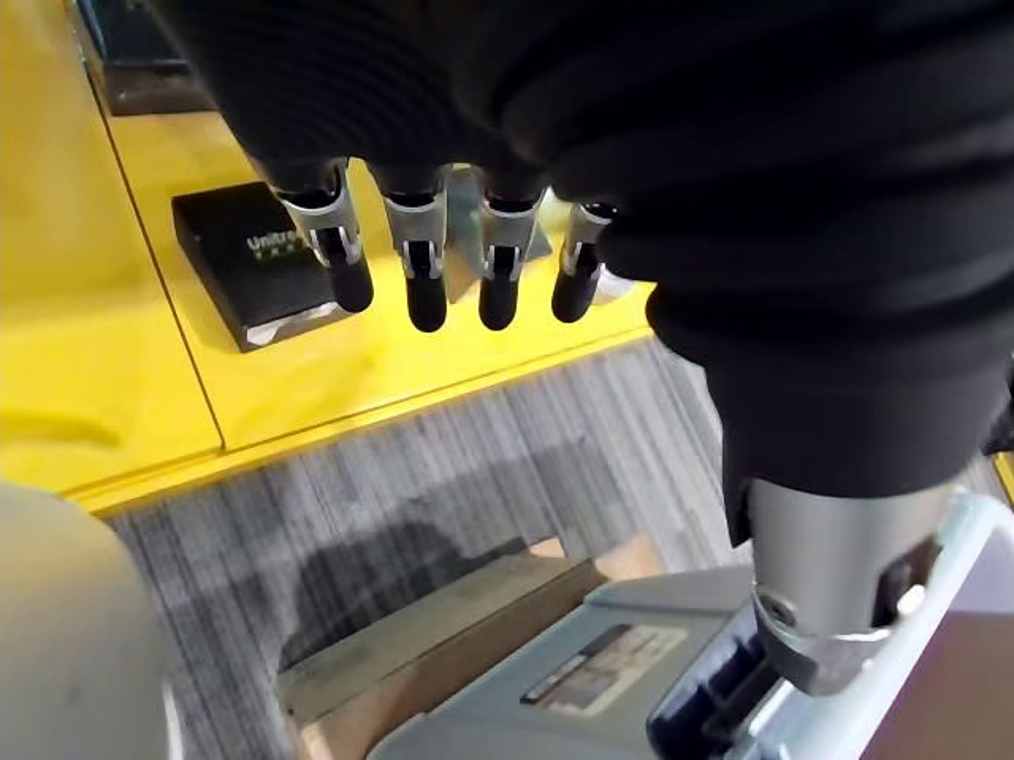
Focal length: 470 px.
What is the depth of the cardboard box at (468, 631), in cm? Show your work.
True span ~ 32.4 cm
Edges: (293, 732), (590, 562)
Span in the image = sqrt((590 - 293)**2 + (732 - 562)**2) = 342 px
Distance = focal length * true span / span in the image = 470 * 32.4 / 342 = 44.5 cm
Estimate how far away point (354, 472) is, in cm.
65.7
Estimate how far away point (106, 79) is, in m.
0.344
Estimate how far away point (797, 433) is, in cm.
6.2
